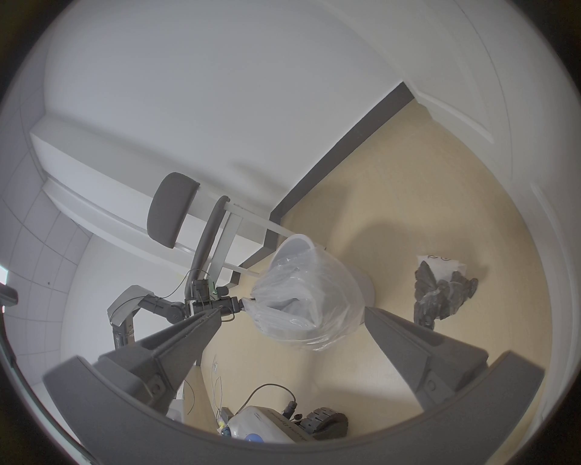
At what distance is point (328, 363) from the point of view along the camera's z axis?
0.383 m

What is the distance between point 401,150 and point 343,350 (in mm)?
680

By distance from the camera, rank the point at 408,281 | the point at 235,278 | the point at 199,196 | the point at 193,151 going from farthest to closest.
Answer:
1. the point at 235,278
2. the point at 199,196
3. the point at 193,151
4. the point at 408,281

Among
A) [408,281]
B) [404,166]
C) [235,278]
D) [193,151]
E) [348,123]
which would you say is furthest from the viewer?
[235,278]

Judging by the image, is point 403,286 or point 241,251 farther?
point 241,251

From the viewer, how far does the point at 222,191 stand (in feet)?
3.359

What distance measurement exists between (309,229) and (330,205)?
0.534 feet

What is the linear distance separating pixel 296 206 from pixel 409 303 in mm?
859

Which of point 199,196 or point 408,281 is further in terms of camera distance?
point 199,196

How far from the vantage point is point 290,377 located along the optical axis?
467 mm

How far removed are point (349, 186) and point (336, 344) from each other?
1.970 feet

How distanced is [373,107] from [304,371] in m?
1.076

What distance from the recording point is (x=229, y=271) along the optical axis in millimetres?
1563

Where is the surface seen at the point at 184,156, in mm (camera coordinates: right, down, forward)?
(-670, -481, 803)

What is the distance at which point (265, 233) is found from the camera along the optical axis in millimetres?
1081

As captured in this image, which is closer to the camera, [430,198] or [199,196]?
[430,198]

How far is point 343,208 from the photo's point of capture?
628 mm

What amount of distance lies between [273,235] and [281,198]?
0.868ft

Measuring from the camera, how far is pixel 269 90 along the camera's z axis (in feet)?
1.683

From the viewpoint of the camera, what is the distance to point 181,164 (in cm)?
85.0

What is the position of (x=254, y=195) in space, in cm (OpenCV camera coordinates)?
(-25.1, -26.0, 104.8)

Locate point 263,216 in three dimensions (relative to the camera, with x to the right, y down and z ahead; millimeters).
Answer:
(-197, -120, 1124)

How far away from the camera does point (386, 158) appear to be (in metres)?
0.502
